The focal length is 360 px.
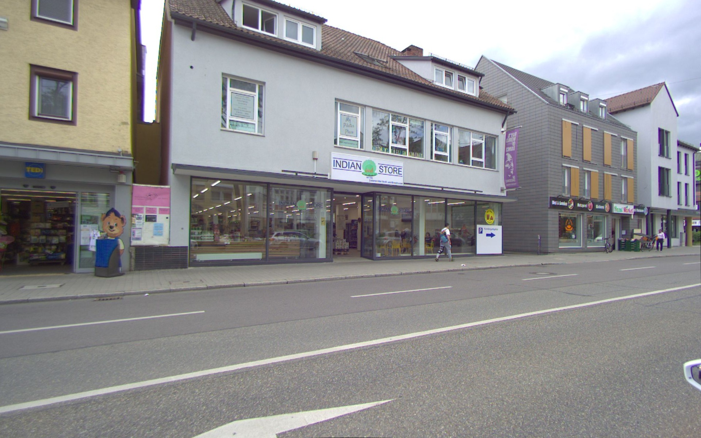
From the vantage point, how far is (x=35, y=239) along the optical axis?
12625 millimetres

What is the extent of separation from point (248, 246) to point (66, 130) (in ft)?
21.4

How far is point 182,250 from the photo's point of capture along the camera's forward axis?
39.1 ft

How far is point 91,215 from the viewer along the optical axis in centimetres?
1100

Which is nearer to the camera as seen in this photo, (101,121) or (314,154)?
(101,121)

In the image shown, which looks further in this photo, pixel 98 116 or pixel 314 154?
pixel 314 154

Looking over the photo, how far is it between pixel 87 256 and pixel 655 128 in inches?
1601

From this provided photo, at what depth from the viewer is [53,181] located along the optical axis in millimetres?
10526

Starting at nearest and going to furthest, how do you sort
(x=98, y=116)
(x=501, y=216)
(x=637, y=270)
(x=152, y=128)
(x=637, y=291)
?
(x=637, y=291), (x=98, y=116), (x=637, y=270), (x=152, y=128), (x=501, y=216)

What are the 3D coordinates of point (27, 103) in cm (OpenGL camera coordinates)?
(-911, 319, -1005)

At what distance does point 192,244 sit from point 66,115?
520 cm

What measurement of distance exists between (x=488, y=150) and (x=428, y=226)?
5.65 meters

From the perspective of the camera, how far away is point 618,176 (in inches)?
1080

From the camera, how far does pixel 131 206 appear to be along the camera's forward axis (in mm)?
11221

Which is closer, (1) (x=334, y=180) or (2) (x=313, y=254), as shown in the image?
(1) (x=334, y=180)

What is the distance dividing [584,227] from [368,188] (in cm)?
1736

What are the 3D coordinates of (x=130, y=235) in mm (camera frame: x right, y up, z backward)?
(-6934, -428, -11200)

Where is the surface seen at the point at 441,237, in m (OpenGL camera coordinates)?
(3.96, -0.66, -16.10)

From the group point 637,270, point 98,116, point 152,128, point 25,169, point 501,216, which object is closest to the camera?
point 25,169

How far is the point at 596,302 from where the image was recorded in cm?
693

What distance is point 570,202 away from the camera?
23.4m

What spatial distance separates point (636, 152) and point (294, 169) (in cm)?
3138

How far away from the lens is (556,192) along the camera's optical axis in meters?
22.6
